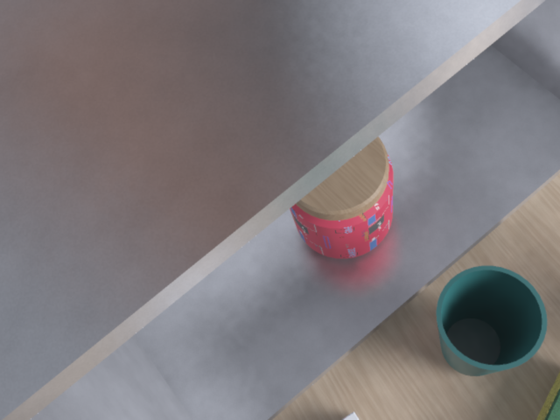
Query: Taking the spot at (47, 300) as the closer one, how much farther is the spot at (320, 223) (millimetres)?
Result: 246 mm.
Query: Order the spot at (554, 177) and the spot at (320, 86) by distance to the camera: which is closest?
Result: The spot at (320, 86).
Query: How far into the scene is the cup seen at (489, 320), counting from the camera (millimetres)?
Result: 491 mm.
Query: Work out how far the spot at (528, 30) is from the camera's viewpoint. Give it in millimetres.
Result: 519 mm.
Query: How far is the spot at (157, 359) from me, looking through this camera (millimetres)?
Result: 516 mm.
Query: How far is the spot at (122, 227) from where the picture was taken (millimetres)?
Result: 214 mm.
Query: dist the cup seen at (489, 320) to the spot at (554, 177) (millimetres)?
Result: 134 mm.
